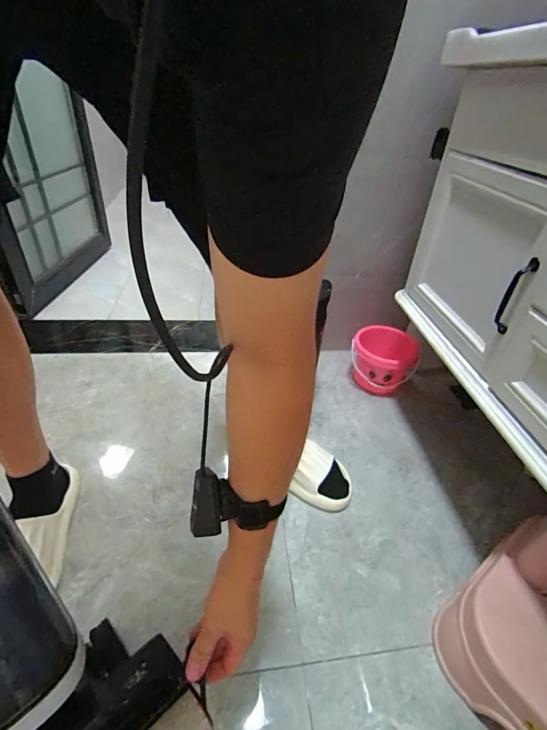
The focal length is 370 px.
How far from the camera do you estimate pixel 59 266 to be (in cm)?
137.2

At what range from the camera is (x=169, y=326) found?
3.954ft

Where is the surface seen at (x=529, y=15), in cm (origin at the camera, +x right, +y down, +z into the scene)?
(50.8, -69.0, 72.4)

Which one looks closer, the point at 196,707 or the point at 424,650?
the point at 196,707

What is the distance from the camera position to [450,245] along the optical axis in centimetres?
71.0

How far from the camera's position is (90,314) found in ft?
4.715

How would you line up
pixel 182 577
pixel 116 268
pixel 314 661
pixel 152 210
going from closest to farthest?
pixel 314 661, pixel 182 577, pixel 116 268, pixel 152 210

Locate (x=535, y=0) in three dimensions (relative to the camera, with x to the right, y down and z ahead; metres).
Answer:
(0.512, -0.708, 0.712)

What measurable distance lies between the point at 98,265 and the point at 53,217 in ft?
0.866

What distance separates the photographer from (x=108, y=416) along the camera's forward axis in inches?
35.85

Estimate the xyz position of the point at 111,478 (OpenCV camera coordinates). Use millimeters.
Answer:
(-336, 238, 776)

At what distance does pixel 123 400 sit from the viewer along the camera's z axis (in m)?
0.964

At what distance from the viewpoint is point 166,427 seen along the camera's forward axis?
0.900 meters

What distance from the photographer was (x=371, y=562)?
675 mm

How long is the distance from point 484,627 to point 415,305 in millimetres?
594

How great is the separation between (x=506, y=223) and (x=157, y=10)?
53.7 centimetres

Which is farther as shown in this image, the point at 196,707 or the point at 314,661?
the point at 314,661

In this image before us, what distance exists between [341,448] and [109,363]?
2.273 ft

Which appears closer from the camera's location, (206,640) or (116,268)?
(206,640)

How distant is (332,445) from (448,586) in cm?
35.1

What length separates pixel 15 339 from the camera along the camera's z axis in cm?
53.1

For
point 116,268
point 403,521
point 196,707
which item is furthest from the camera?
point 116,268

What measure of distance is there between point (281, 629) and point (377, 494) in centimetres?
32.4
